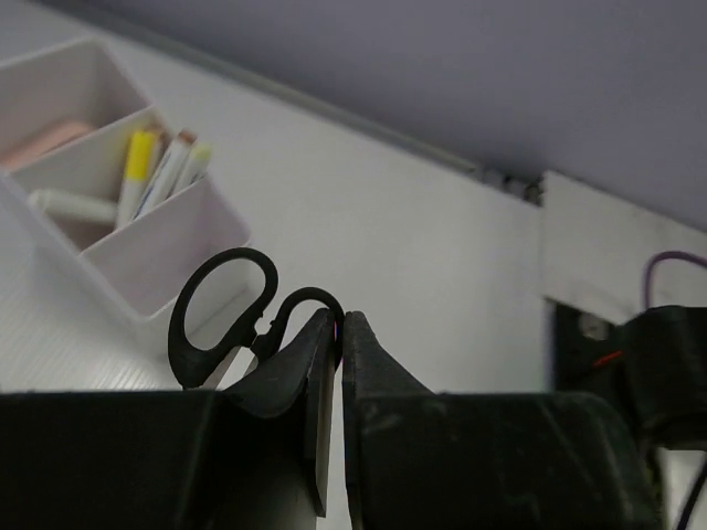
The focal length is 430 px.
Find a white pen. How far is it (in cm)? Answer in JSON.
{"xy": [200, 155], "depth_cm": 27.7}
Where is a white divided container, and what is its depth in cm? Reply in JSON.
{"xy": [136, 267], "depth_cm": 29.1}
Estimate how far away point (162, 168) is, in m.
0.279
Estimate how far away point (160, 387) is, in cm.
30.2
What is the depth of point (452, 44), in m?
0.452
